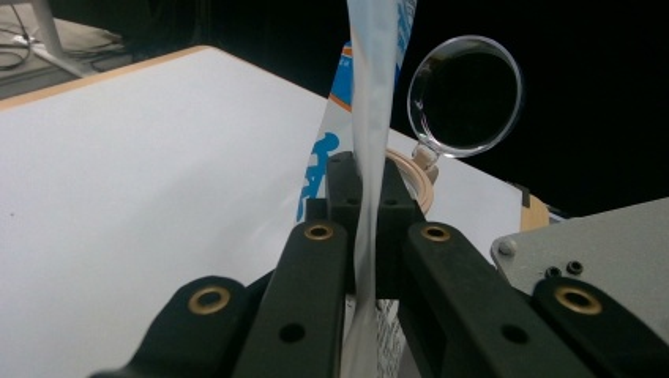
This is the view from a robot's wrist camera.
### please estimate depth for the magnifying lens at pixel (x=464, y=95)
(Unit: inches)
Maybe 9.4 in.

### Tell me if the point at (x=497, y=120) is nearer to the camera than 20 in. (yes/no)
Yes.

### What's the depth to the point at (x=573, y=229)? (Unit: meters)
The point at (x=573, y=229) sits about 0.117 m away.

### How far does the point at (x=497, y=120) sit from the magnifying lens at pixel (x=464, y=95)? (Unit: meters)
Approximately 0.031 m.

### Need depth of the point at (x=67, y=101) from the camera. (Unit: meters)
I'd estimate 0.363 m.

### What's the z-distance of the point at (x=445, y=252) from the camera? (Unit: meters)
It's about 0.071 m away.

